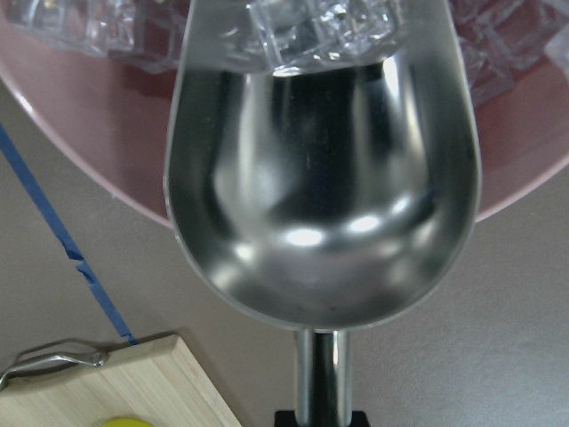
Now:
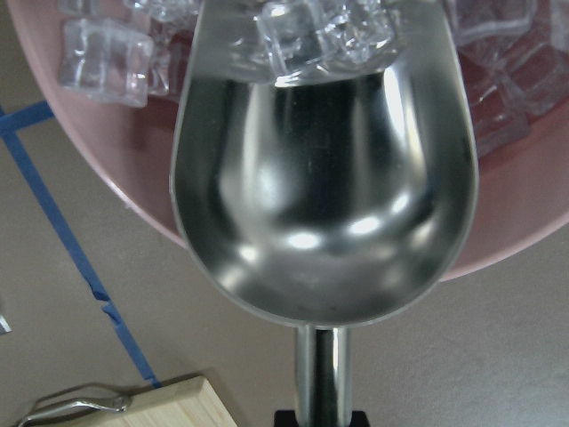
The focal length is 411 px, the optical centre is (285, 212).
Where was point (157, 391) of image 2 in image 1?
[133, 348]
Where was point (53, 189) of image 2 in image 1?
[21, 147]
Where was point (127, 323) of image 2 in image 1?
[101, 282]
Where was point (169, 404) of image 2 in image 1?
[143, 360]
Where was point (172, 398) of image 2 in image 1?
[147, 355]
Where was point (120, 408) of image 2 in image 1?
[97, 363]
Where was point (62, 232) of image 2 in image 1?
[33, 191]
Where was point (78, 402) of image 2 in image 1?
[57, 356]
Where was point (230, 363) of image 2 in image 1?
[203, 323]
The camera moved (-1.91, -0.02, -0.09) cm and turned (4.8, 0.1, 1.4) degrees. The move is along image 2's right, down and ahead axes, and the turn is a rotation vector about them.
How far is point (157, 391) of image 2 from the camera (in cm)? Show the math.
In image 1: (133, 348)
Lens distortion: small
Without the rotation = (133, 348) rotated by (-4.8, -0.1, -1.4) degrees = (131, 391)
Disparity in x = 131 - 157 = -26 px
Pixels from centre = 131 - 285 = -154 px
Depth = (focal length · move right - pixels from centre · move ahead) / disparity = (411 · (-1.91) - (-154) · (-0.09)) / (-26) = (-785.01 - 13.86) / (-26) = -798.87 / (-26) = 30.7 cm
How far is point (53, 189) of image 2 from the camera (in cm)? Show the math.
In image 1: (21, 147)
Lens distortion: small
Without the rotation = (21, 147) rotated by (-4.8, -0.1, -1.4) degrees = (21, 188)
Disparity in x = 21 - 53 = -32 px
Pixels from centre = 21 - 285 = -264 px
Depth = (focal length · move right - pixels from centre · move ahead) / disparity = (411 · (-1.91) - (-264) · (-0.09)) / (-32) = (-785.01 - 23.76) / (-32) = -808.77 / (-32) = 25.3 cm
